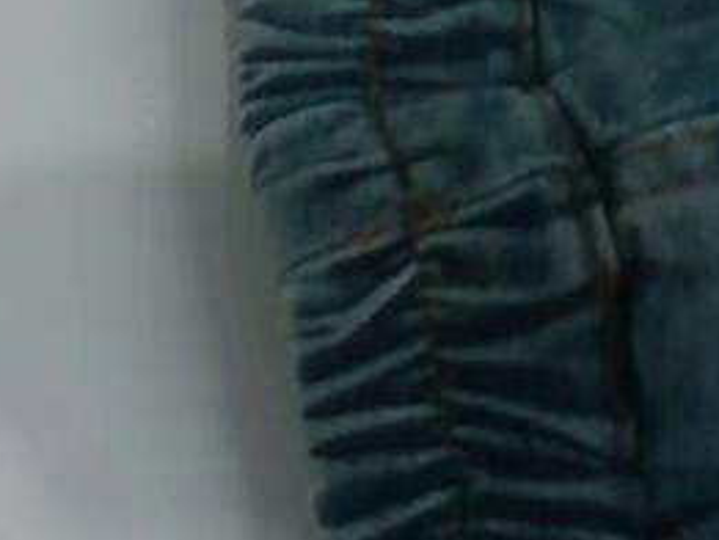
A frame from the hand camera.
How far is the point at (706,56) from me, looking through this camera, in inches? about 9.7 inches
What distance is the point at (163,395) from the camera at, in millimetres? about 236 millimetres
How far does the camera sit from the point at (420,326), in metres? about 0.234 metres
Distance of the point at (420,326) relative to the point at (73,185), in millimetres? about 56 millimetres
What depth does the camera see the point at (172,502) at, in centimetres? about 23.1 centimetres
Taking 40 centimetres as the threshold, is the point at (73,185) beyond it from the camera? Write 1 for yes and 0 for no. 0
